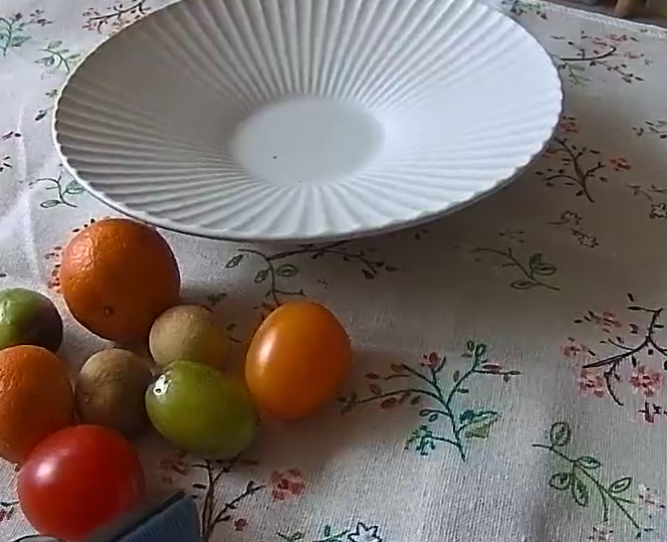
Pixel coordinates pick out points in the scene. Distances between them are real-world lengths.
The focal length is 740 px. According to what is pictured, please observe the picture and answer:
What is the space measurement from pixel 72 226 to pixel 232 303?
0.083 m

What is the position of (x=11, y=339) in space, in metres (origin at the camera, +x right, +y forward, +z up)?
(-0.107, 0.228, -0.021)

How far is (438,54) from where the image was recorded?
1.105 ft

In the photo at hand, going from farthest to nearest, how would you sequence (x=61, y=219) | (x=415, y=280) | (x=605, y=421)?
(x=61, y=219) > (x=415, y=280) > (x=605, y=421)

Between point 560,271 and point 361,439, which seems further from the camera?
point 560,271

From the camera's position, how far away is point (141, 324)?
0.242 metres

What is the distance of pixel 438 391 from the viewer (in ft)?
0.765

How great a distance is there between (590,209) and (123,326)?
192 mm

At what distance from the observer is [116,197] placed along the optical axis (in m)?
0.247

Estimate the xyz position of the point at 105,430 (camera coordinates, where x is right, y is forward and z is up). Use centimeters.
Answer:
(-6.6, 20.0, -4.4)

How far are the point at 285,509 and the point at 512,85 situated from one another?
19.8 centimetres

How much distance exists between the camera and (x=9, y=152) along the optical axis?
0.335 metres

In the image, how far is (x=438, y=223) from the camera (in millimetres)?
290

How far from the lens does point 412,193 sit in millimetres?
259

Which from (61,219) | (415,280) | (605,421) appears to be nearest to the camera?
(605,421)

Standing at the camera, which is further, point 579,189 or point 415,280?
point 579,189

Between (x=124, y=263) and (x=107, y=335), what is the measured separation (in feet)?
0.088

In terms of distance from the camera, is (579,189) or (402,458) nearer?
(402,458)

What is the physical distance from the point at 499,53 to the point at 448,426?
0.180 m

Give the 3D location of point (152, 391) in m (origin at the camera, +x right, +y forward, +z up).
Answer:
(-0.054, 0.214, -0.035)

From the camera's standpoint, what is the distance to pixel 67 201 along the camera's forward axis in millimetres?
305

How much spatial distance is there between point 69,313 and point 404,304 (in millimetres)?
123

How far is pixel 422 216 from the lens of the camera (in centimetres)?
23.0
